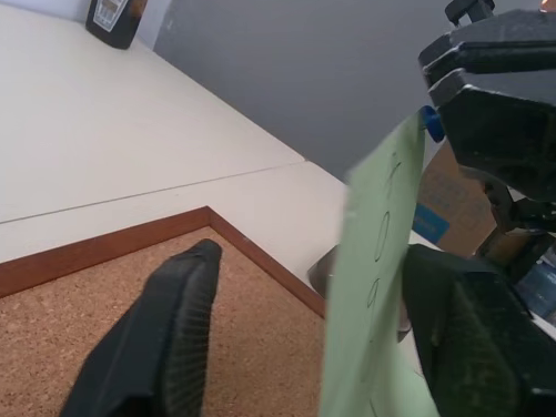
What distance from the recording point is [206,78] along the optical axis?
0.845m

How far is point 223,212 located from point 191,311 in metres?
0.316

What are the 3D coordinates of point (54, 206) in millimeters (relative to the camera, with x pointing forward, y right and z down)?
(277, -143, -1)

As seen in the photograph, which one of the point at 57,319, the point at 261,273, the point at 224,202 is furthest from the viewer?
the point at 224,202

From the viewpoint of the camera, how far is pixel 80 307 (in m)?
0.201

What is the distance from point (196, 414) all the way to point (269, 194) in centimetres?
40.6

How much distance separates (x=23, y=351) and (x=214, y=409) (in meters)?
0.082

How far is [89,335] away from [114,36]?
0.582m

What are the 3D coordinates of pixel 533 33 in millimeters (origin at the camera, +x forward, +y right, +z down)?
(78, 45, -31)

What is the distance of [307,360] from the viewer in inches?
9.72

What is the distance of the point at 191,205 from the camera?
1.209 feet

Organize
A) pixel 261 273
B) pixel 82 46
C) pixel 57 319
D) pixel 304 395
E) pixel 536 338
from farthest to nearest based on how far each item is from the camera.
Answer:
pixel 82 46
pixel 261 273
pixel 304 395
pixel 57 319
pixel 536 338

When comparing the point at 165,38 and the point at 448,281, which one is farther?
the point at 165,38

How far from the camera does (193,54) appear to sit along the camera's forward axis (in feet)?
2.773

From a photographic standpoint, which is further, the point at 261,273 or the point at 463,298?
the point at 261,273

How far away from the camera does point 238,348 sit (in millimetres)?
228

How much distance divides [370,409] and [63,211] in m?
0.245

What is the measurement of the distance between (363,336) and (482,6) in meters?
0.115

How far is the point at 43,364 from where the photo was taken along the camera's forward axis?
0.168 m

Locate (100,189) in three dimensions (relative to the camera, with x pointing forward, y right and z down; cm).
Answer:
(32.2, -13.2, -1.4)

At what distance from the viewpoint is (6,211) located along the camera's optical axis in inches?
9.86

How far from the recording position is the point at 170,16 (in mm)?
844
